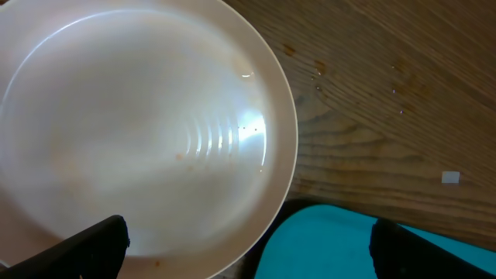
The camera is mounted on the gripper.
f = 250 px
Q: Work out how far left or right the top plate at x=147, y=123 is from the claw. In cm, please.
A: It comes to 6.8 cm to the left.
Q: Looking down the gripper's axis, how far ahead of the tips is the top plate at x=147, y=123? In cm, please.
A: Close to 8.6 cm.
